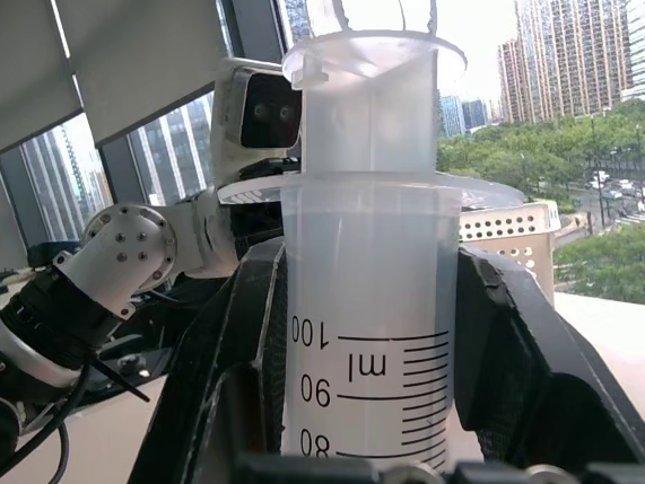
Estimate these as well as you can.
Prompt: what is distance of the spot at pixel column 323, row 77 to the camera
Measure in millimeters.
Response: About 82 millimeters.

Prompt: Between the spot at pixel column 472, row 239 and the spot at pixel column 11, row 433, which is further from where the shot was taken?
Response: The spot at pixel column 472, row 239.

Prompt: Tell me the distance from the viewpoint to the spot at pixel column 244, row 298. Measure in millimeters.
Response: About 72 millimeters.

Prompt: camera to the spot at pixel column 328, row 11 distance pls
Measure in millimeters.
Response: About 85 millimeters.

